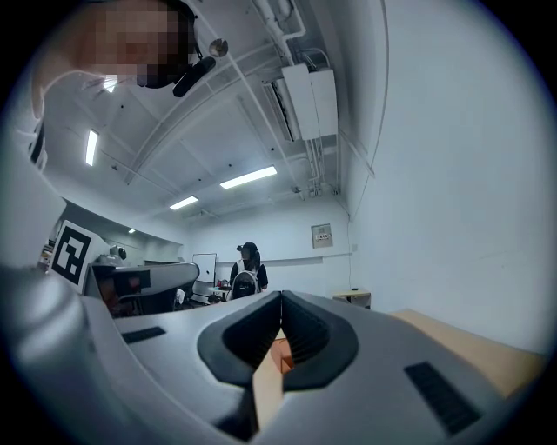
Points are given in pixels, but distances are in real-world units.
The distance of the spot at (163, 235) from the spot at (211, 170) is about 3.23 metres.
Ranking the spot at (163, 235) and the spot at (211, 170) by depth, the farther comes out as the spot at (163, 235).
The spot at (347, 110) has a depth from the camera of 1.39 metres.
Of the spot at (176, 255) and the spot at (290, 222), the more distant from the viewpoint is the spot at (176, 255).
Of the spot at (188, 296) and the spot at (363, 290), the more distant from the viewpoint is the spot at (188, 296).
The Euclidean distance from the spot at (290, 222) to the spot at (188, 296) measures 3.72 metres.
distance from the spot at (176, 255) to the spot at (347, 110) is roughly 6.98 metres
